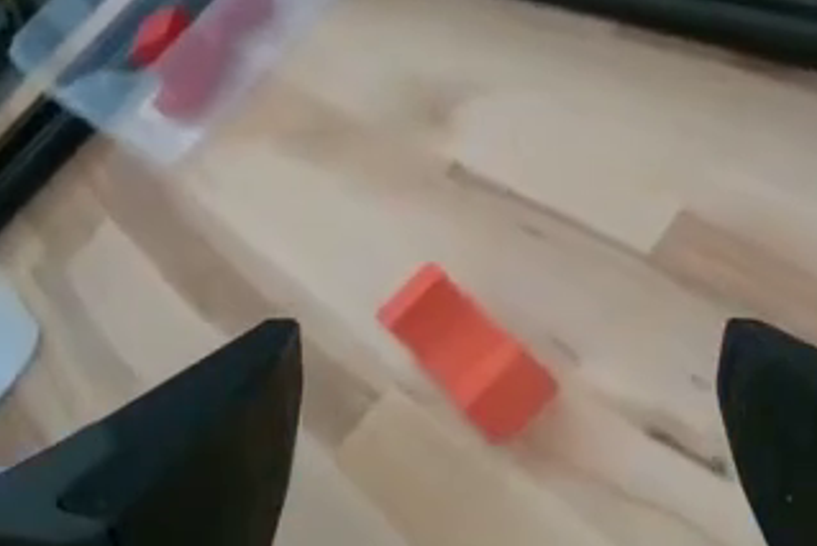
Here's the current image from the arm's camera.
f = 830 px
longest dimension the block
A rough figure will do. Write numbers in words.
seven centimetres
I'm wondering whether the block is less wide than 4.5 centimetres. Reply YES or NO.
YES
